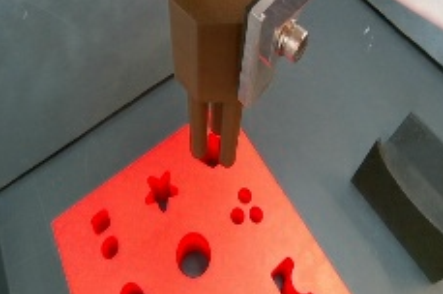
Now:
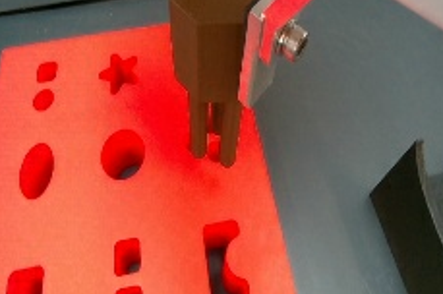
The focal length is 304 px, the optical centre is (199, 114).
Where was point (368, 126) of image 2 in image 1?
[333, 131]
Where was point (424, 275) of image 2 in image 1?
[401, 220]
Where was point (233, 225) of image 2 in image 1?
[288, 261]
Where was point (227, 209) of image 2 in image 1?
[280, 252]
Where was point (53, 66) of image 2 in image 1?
[103, 214]
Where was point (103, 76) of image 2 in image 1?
[149, 201]
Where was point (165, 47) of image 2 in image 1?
[186, 151]
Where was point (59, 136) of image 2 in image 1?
[137, 269]
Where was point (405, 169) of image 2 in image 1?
[373, 160]
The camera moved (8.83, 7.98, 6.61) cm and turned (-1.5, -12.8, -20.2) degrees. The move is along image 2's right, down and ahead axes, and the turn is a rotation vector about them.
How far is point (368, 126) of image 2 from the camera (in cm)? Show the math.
In image 1: (333, 131)
Lens distortion: small
Without the rotation = (333, 131) rotated by (1.5, 12.8, 20.2) degrees = (407, 189)
Parallax in y = 189 − 126 = 63 px
Pixels from centre = 189 − 114 = 75 px
Depth = (focal length × move down − pixels from centre × move ahead) ÷ parallax = (304 × 7.98 − 75 × 6.61) ÷ 63 = (2425.92 − 495.75) ÷ 63 = 1930.17 ÷ 63 = 30.6 cm
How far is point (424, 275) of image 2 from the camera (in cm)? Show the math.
In image 1: (401, 220)
Lens distortion: small, but non-square pixels can throw off triangulation
Depth ≈ 22.7 cm
